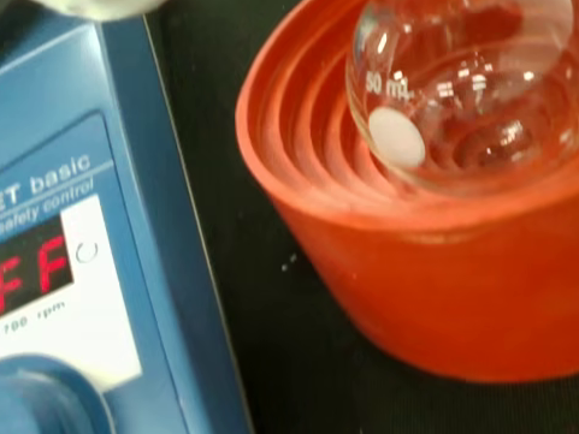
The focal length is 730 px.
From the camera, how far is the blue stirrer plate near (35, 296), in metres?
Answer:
0.142 m
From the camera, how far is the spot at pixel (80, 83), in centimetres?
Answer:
16.2 cm
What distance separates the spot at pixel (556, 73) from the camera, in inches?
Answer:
5.1 in
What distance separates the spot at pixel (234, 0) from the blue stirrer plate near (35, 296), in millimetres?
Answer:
179 mm
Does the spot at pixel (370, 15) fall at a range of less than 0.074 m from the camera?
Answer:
No
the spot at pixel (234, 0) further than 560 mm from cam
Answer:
No
